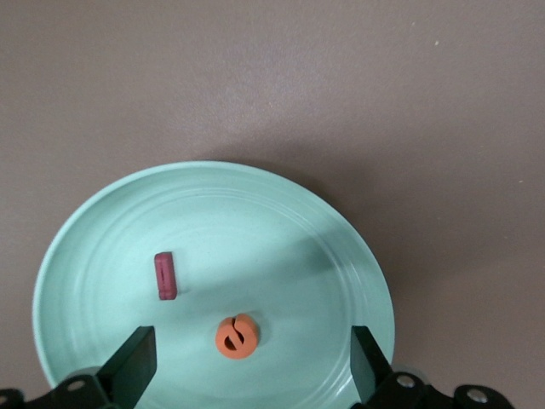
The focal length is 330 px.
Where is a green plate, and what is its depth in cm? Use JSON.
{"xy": [261, 249], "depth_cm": 19.0}
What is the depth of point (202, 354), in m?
0.204
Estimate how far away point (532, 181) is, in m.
0.186
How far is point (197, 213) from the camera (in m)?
0.185
